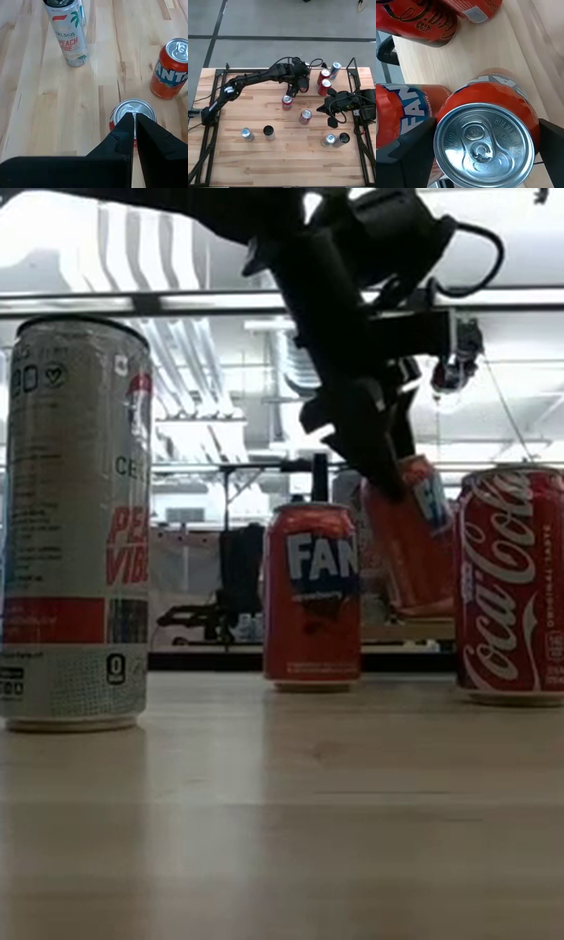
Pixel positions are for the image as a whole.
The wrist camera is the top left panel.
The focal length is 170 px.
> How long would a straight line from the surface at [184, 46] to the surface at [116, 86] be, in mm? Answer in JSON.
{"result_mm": 164}
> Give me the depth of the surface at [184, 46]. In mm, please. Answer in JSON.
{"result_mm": 260}
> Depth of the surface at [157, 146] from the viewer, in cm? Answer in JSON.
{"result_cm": 6.2}
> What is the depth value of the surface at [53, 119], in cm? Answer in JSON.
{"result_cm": 35.7}
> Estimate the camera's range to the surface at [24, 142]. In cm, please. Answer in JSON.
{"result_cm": 34.0}
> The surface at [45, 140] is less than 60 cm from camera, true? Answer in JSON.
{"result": true}
